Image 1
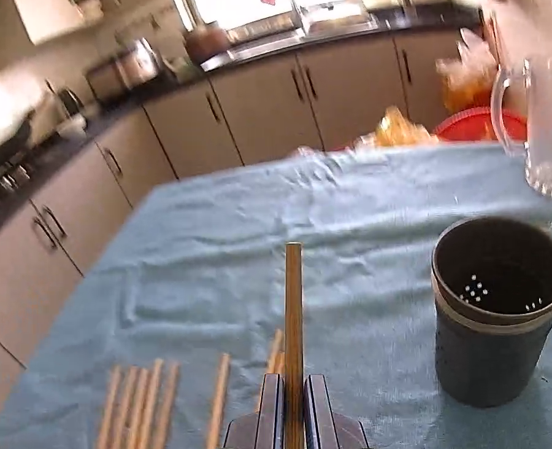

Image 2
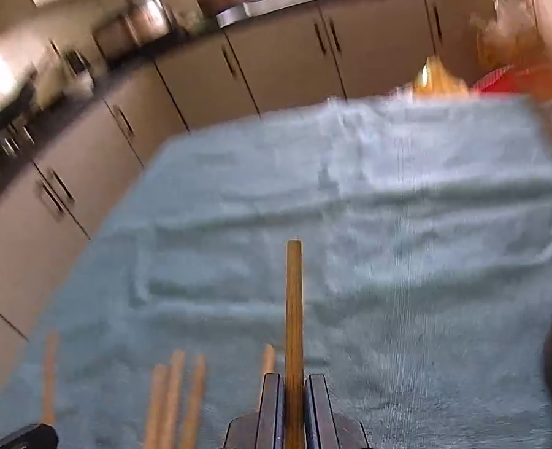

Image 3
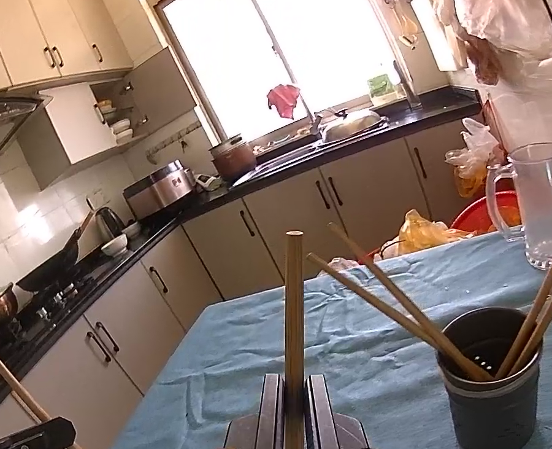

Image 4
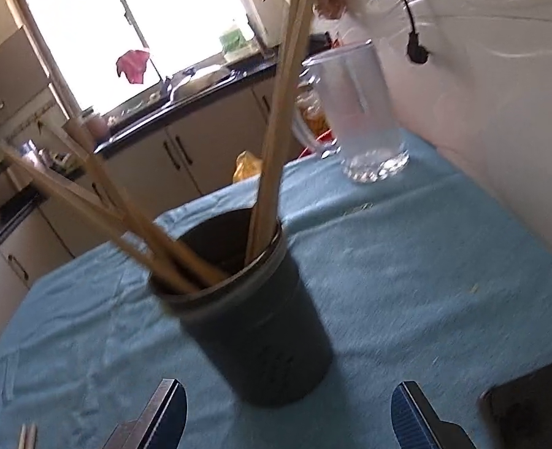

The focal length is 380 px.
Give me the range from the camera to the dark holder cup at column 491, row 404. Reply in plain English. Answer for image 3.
Somewhere near 7.8 in.
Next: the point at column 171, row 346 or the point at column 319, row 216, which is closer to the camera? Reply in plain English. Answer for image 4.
The point at column 171, row 346 sits closer.
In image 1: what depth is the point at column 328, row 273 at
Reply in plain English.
Its depth is about 13.9 in.
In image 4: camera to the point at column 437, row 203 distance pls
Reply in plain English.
Somewhere near 12.9 in.
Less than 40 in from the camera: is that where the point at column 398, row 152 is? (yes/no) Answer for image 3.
No
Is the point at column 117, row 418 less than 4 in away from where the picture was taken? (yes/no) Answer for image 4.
No
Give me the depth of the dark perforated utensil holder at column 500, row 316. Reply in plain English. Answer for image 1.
Somewhere near 5.9 in.
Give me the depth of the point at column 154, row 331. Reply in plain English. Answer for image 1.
Around 14.1 in.
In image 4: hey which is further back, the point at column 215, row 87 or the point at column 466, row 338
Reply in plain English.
The point at column 215, row 87 lies farther out.
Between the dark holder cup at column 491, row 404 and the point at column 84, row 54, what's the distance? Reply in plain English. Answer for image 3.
About 86.9 in.
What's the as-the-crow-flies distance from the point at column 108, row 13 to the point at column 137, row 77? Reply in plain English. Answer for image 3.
They're about 20.8 in apart.
